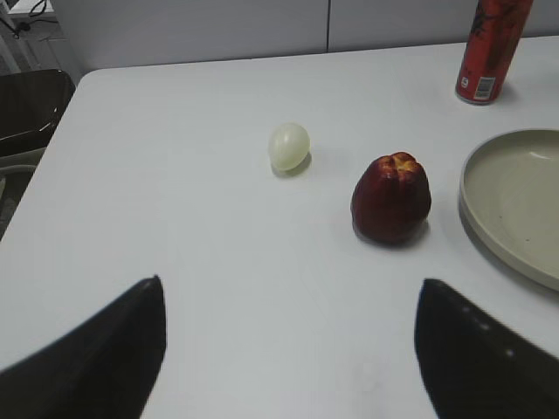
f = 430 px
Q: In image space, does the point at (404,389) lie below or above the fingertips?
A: Below
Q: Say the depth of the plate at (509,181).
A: 0.472 metres
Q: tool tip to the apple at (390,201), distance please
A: 0.286 metres
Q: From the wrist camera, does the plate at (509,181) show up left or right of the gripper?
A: Right
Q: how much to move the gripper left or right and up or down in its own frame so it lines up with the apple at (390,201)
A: 0.096 metres right and 0.071 metres down
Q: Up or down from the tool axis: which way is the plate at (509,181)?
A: Down
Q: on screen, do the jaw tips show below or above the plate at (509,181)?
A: Below
